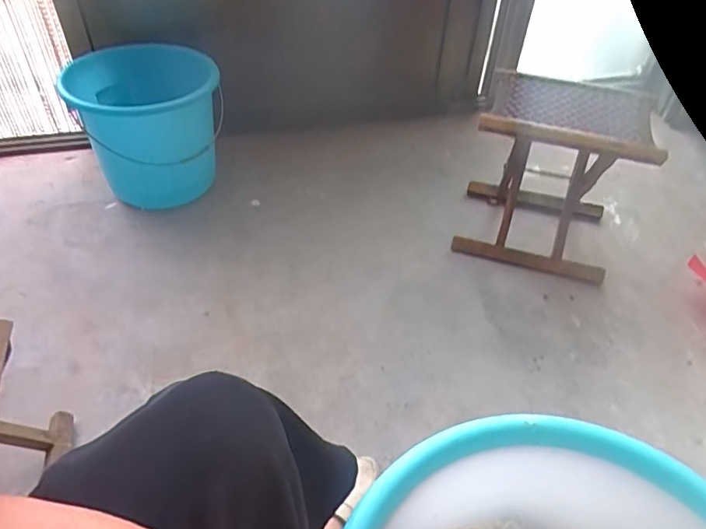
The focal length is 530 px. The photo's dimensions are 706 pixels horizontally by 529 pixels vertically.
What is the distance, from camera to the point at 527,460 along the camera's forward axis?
508 mm

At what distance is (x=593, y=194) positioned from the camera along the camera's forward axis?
1459 mm

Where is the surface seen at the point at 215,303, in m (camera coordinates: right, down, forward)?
(-0.266, 0.074, 1.022)

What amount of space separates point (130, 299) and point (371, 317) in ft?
1.561

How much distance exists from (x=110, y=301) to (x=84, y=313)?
0.170ft

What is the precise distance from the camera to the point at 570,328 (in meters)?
1.075

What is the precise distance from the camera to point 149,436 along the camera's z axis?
12.57 inches

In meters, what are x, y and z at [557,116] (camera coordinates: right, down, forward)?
(0.426, -0.308, 1.101)

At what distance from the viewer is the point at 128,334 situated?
0.995 m

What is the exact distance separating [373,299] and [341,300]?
0.223 ft

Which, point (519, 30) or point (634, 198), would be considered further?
point (519, 30)

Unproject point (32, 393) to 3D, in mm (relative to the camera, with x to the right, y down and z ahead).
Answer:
(-542, 218, 895)

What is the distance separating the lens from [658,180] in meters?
1.564

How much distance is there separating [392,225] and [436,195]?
24.0 cm

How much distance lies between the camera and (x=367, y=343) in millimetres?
1023

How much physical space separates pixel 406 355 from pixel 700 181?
1.175 meters

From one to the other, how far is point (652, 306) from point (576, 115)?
1.423ft

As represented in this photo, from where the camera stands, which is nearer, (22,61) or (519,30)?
(22,61)

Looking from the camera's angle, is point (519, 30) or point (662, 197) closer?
point (662, 197)

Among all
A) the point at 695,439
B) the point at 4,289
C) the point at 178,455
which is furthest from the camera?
the point at 4,289

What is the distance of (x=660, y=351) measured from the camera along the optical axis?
1.038m

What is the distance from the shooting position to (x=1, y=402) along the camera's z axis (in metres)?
0.856

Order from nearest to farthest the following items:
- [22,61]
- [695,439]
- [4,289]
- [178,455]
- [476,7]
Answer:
[178,455] < [695,439] < [4,289] < [22,61] < [476,7]
